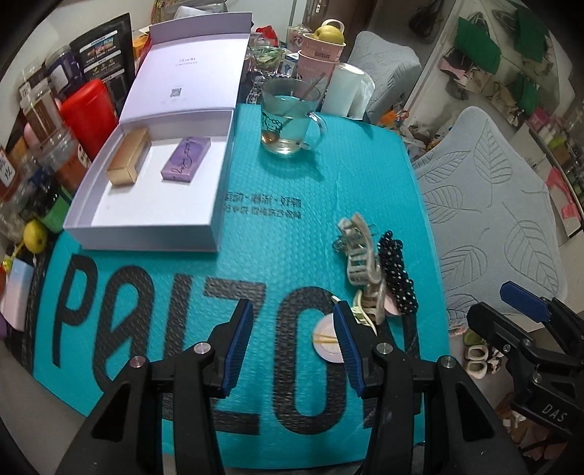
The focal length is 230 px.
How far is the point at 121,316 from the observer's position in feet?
0.658

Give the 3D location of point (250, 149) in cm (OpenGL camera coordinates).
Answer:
(-6.7, 16.0, -34.0)

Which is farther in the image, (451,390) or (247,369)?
(247,369)

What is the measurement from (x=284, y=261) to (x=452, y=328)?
311 millimetres

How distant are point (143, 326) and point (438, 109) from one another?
2344 millimetres

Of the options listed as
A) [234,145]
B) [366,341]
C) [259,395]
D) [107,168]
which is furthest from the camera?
[234,145]

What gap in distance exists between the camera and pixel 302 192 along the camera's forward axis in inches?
12.34

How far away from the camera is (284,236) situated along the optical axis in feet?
0.912

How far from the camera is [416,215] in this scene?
1.080 feet

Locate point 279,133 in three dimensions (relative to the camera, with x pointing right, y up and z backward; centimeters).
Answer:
(-1.7, 16.8, -30.1)

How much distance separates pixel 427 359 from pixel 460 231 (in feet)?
0.797

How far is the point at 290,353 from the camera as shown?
219 mm

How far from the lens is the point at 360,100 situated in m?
0.367

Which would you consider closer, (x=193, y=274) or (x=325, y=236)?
(x=193, y=274)

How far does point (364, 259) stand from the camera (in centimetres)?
22.9

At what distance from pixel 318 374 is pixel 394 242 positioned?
163 mm

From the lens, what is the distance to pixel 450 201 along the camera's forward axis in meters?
0.360
